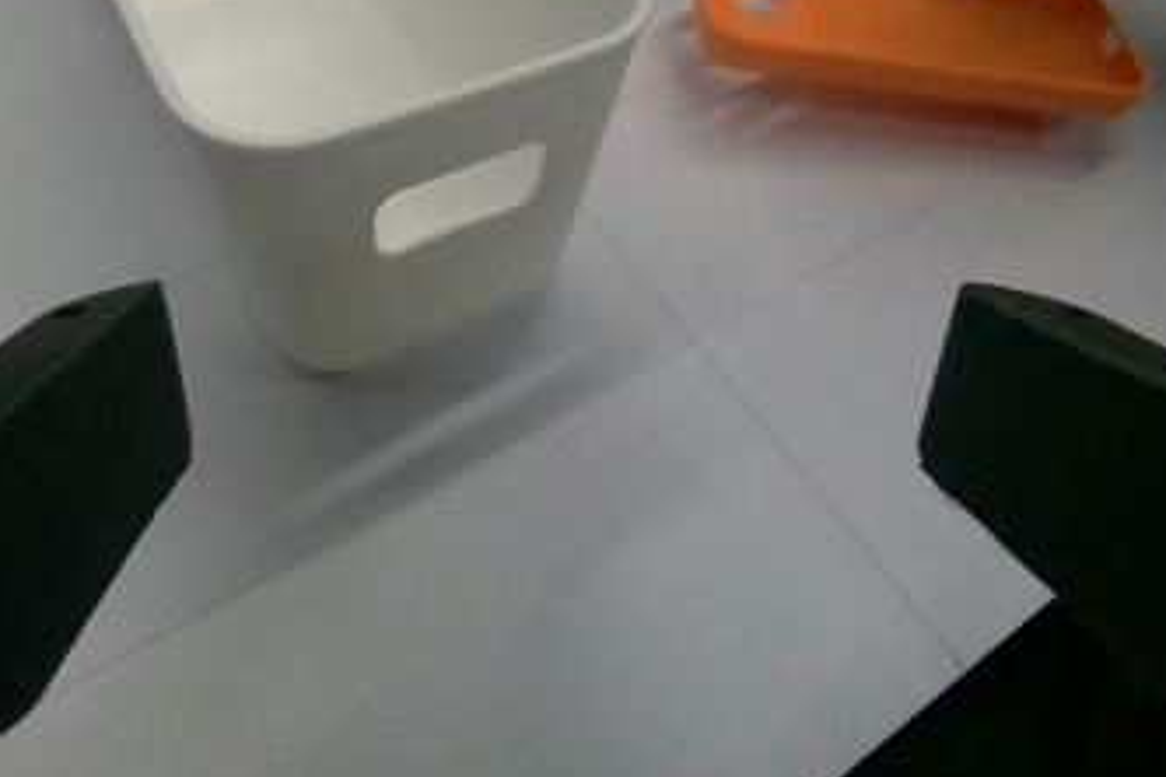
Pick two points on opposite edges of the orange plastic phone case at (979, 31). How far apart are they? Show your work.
Physical size ≈ 15.8 cm
Edges: (697, 6), (1133, 45)
Size in pixels = √((1133 − 697)² + (45 − 6)²) = 438 px
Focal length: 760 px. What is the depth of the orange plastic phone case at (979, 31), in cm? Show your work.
Distance from the camera = focal length × physical size ÷ size in pixels = 760 × 15.8 ÷ 438 = 27.4 cm
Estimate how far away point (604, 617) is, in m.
0.184
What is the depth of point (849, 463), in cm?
21.0
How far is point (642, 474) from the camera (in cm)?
20.3
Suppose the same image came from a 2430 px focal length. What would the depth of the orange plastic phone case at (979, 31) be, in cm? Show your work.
Distance from the camera = focal length × physical size ÷ size in pixels = 2430 × 15.8 ÷ 438 = 87.7 cm
